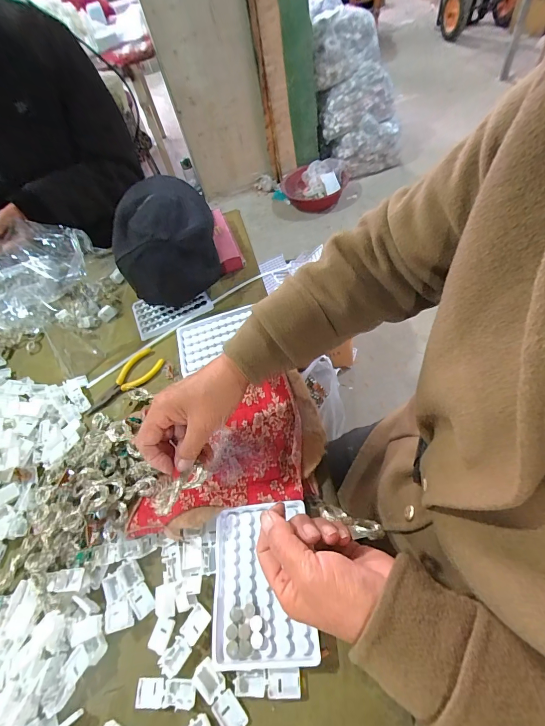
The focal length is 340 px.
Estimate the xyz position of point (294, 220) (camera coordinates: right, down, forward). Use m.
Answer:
(0.119, -0.783, 1.848)

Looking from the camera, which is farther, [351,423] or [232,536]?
[351,423]

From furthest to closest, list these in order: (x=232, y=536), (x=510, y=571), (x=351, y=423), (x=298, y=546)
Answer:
1. (x=351, y=423)
2. (x=232, y=536)
3. (x=298, y=546)
4. (x=510, y=571)

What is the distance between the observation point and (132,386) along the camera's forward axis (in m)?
0.489

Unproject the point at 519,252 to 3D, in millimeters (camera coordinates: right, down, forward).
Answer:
(141, -63, 192)

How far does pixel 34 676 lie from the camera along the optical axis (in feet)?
0.988

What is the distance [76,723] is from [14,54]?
961 millimetres

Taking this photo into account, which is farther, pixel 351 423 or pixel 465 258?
pixel 351 423

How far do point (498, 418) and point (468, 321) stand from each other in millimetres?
67

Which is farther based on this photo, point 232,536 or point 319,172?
point 319,172

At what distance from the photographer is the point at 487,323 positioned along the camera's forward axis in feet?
0.708

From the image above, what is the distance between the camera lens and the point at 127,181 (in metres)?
0.758

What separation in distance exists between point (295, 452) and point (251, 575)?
0.409 feet

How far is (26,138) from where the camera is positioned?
694 millimetres

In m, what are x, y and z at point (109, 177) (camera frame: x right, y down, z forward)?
(-0.356, -0.407, 0.735)

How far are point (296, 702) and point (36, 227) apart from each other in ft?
2.343

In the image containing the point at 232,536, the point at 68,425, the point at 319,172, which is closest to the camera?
the point at 232,536

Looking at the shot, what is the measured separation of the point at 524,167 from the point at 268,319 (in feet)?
0.684

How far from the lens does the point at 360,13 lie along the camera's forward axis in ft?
4.970

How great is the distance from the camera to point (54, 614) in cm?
31.5

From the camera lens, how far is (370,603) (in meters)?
0.209

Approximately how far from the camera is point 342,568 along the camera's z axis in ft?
0.743

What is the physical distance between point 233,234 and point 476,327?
20.00 inches
